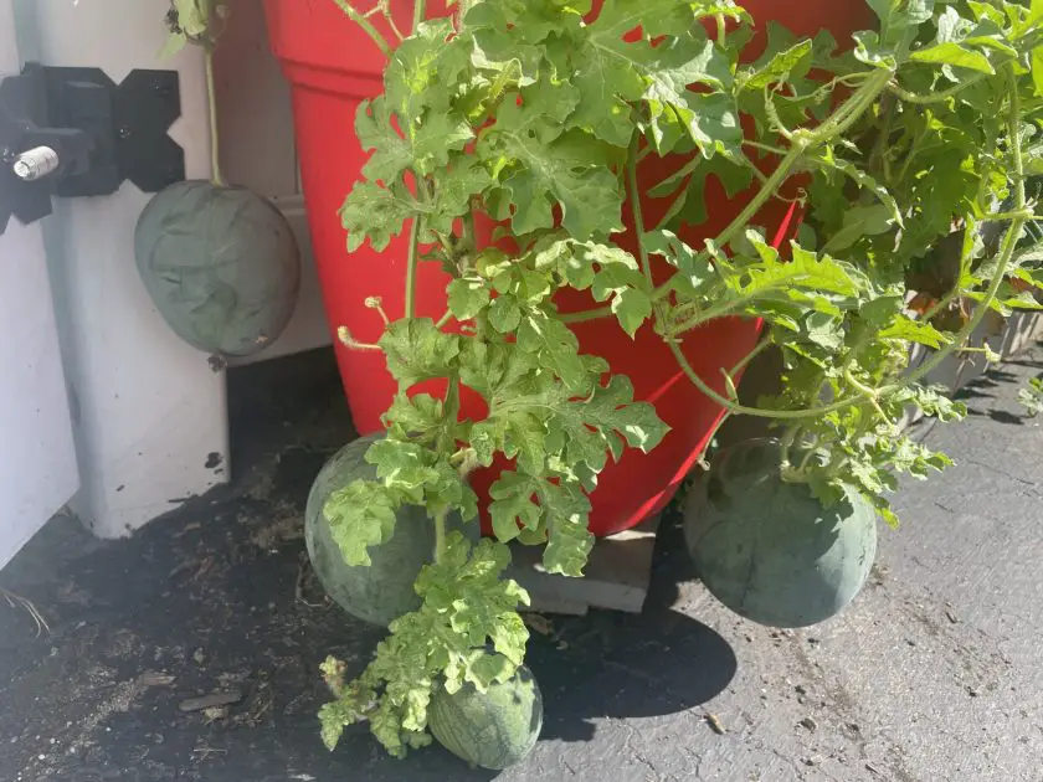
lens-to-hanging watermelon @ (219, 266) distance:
1.28 m
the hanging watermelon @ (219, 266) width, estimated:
0.16 m
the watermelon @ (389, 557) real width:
0.15 m
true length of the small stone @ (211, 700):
0.06 m
